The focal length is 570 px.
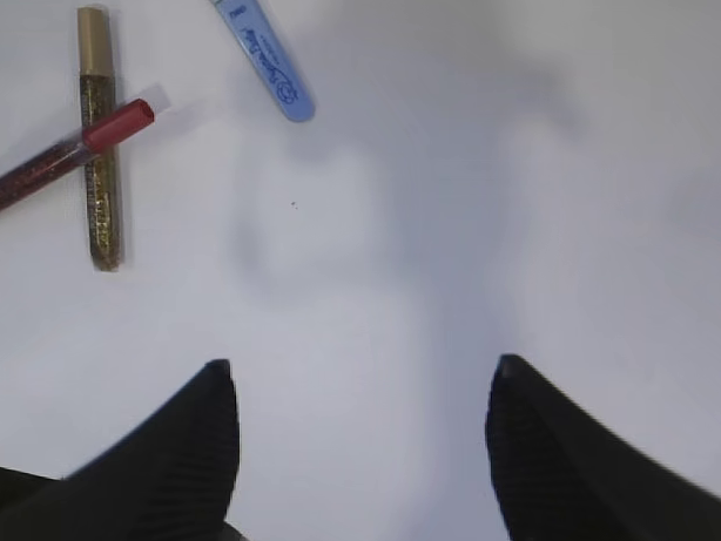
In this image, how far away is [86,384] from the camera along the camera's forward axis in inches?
12.62

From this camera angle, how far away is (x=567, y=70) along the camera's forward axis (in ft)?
0.973

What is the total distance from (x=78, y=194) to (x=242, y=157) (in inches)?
3.46

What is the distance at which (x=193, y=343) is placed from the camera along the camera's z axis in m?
0.317

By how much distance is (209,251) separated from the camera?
1.016ft

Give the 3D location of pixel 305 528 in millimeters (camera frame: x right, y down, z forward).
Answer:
(-31, 147, 335)

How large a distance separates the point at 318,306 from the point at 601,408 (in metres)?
0.168

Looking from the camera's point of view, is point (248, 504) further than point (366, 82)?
Yes

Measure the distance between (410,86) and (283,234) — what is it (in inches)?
4.03

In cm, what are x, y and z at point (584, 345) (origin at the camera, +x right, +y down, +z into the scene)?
(12.4, 4.1, 32.0)

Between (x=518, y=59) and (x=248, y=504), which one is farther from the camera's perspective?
(x=248, y=504)

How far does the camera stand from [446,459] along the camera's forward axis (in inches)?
12.98

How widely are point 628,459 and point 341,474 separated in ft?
0.883

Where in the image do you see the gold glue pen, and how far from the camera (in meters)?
[101,193], 0.293 meters

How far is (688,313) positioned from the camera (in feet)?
1.043

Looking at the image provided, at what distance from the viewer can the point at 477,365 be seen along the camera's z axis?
0.321m

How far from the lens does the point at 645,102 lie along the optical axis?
299mm
